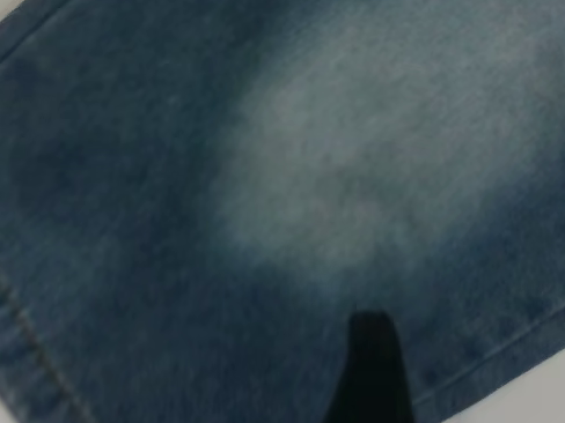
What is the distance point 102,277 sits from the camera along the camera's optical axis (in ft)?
0.76

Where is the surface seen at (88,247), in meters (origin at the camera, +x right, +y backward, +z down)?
(-0.063, -0.231, 0.012)

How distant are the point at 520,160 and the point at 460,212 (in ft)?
0.09

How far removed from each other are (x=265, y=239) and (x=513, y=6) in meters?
0.12

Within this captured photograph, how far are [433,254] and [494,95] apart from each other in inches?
2.37

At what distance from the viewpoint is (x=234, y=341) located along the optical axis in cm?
23.7

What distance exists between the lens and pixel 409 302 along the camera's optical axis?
0.25 m

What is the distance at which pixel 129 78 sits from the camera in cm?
22.8

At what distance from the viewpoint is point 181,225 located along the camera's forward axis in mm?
235

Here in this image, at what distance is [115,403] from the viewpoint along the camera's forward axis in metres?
0.23

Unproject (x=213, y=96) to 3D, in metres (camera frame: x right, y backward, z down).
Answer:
(-0.023, -0.232, -0.038)

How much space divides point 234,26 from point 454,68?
0.255ft

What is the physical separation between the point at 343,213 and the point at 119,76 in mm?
86

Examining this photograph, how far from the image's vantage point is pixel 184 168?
0.23m

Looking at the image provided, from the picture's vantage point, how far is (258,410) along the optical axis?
23.8cm

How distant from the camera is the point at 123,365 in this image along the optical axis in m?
0.23

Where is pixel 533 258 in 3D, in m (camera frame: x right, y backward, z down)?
(0.089, -0.253, 0.017)

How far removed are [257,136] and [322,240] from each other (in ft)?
0.14
